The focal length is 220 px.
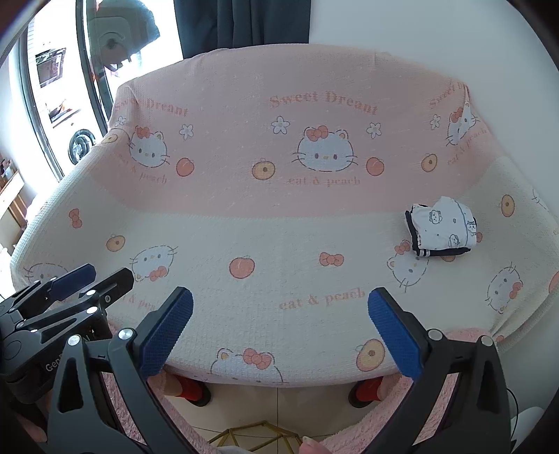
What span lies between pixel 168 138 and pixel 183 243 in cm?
33.5

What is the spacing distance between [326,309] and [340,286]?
0.055 meters

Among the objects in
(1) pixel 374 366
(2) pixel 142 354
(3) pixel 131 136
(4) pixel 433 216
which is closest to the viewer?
(2) pixel 142 354

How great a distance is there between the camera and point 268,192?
56.9cm

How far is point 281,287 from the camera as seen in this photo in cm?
39.4

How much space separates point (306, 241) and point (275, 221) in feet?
0.312

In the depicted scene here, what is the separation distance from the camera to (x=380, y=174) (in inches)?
23.01

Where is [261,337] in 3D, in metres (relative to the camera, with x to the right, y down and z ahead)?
(-0.029, 0.180, 0.329)

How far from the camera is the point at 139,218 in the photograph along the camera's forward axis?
545 mm

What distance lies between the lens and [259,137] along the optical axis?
1.846ft

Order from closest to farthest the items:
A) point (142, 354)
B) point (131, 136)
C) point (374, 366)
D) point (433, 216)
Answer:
point (142, 354)
point (374, 366)
point (433, 216)
point (131, 136)

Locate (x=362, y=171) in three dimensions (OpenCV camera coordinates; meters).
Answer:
(0.248, -0.171, 0.588)

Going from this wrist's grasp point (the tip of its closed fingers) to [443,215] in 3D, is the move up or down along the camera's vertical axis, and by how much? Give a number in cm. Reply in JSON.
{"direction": "up", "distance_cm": 6.5}

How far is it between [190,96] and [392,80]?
1.974ft

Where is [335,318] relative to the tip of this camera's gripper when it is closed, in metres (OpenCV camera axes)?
(0.096, 0.117, 0.214)

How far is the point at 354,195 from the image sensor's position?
554mm

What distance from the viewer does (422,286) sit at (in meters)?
0.359

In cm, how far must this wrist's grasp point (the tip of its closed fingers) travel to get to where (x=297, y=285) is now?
27.6

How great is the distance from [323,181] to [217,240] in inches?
12.77

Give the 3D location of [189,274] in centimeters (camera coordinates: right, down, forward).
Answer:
(-18.9, 9.4, 42.0)

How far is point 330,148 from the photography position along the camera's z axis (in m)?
0.576

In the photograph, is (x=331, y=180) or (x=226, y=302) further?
(x=331, y=180)

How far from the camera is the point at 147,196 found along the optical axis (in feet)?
1.879

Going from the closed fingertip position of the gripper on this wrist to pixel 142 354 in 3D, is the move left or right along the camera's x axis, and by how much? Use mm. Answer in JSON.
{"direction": "left", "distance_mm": 54}

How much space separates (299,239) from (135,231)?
45.5 cm

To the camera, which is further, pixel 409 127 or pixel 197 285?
pixel 409 127

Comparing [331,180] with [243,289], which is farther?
[331,180]
